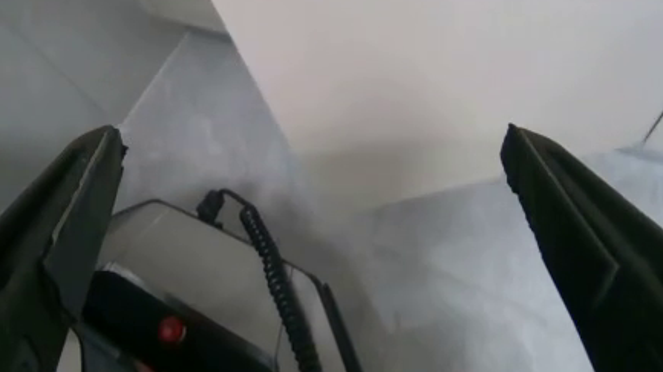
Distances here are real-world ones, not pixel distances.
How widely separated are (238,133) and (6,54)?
0.39m

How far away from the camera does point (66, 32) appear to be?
0.80 metres

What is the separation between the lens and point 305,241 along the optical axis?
2.484 feet

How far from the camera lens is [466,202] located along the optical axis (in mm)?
736

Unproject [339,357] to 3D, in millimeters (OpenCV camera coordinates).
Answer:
(8, 228, 687)

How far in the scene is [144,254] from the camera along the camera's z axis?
79.9cm

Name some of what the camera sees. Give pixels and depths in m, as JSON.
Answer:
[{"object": "grey floor", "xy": [20, 48], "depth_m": 0.743}]

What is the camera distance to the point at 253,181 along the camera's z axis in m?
0.81

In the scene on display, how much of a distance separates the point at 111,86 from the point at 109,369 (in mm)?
622

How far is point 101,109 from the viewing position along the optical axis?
2.999 ft

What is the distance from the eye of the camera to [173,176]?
0.85 m

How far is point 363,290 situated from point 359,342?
6.9cm

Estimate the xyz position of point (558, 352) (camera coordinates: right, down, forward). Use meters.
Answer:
(0.271, 0.200, 0.648)

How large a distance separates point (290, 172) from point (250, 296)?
0.675ft

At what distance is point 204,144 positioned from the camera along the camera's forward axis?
85.9cm
